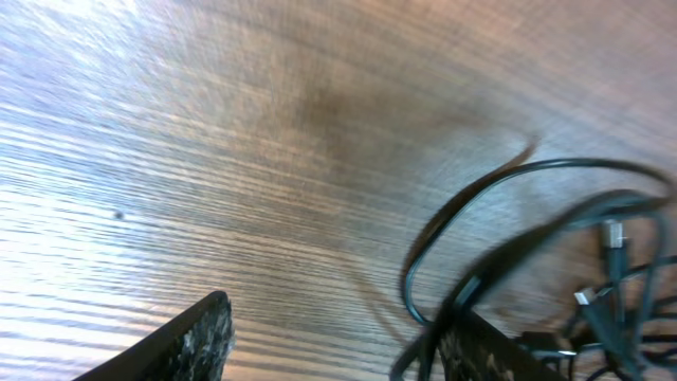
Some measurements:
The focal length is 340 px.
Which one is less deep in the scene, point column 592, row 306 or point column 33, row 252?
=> point column 33, row 252
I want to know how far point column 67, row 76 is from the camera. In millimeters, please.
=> 96
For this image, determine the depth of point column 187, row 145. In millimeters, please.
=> 109
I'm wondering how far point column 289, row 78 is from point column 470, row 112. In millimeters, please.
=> 67
